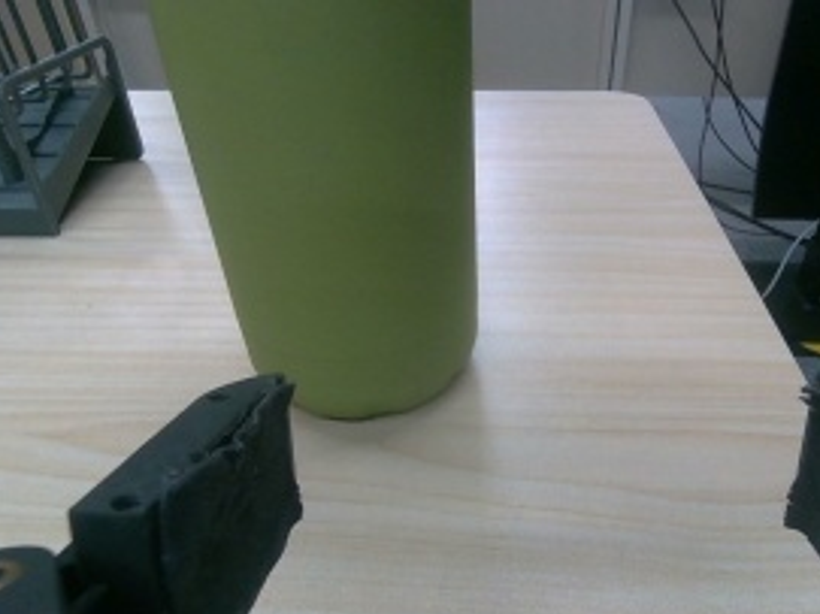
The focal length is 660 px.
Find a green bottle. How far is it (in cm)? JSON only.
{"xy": [319, 83], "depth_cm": 13.2}
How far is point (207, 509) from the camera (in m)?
0.071
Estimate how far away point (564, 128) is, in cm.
38.8
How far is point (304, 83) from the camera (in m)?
0.132
